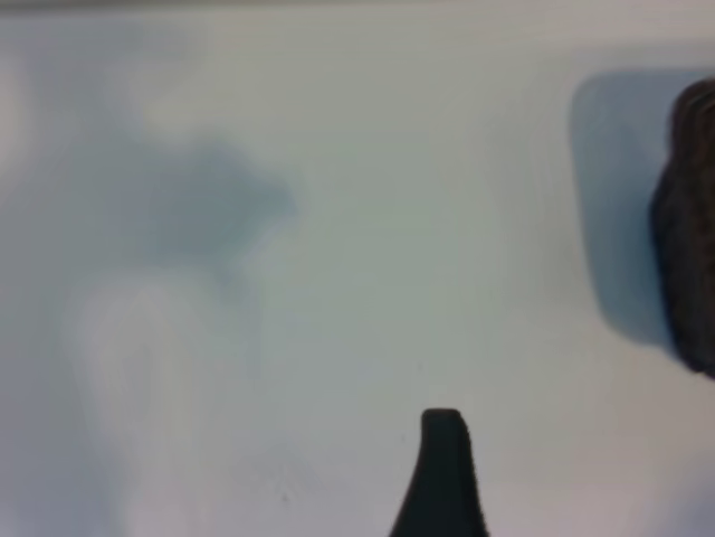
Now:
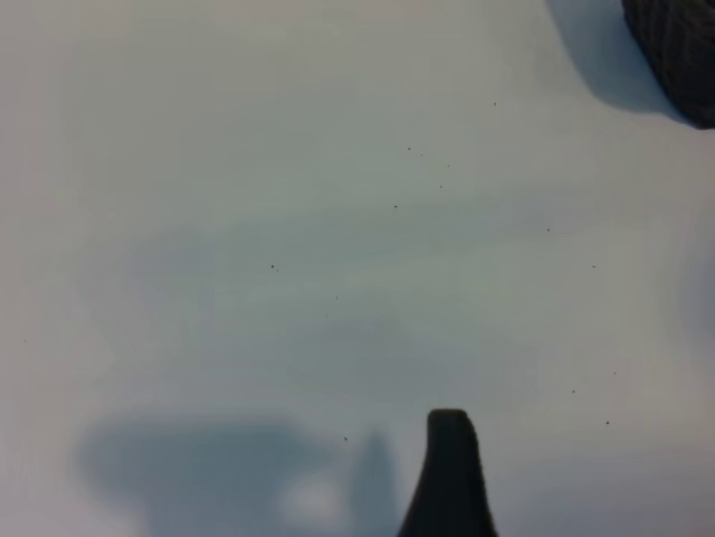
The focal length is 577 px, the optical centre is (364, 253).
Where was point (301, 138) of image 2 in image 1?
[311, 344]
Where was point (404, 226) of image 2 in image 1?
[401, 459]
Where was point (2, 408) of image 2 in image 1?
out of view
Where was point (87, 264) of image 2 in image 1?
[105, 481]
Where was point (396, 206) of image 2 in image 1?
[395, 436]
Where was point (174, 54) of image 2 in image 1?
[180, 211]
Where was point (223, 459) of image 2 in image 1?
out of view
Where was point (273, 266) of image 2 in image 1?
[280, 495]
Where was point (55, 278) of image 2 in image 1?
[74, 494]
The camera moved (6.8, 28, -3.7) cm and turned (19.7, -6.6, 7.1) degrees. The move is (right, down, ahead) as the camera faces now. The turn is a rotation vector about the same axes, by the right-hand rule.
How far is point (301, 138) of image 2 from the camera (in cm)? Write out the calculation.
In image 1: (311, 344)
Lens distortion: small
Without the rotation = (311, 344) rotated by (-19.7, 6.6, -7.1) degrees = (402, 570)
Disparity in y = 570 - 138 = 432 px
Pixels from centre = 570 - 253 = 317 px
Depth = (focal length · move down - pixels from centre · move ahead) / disparity = (577 · 28 - 317 · (-3.7)) / 432 = (16156 - (-1172.9)) / 432 = 17328.9 / 432 = 40.1 cm
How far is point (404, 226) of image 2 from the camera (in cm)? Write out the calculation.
In image 1: (401, 459)
Lens distortion: small
Without the rotation = (401, 459) rotated by (-19.7, 6.6, -7.1) degrees = (530, 720)
Disparity in y = 720 - 226 = 494 px
Pixels from centre = 720 - 253 = 467 px
Depth = (focal length · move down - pixels from centre · move ahead) / disparity = (577 · 28 - 467 · (-3.7)) / 494 = (16156 - (-1727.9)) / 494 = 17883.9 / 494 = 36.2 cm
